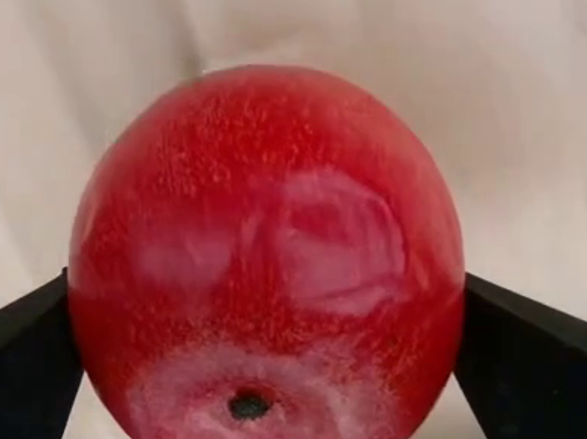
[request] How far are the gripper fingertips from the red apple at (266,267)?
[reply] Right now, the red apple at (266,267) is 38 millimeters from the gripper tips.
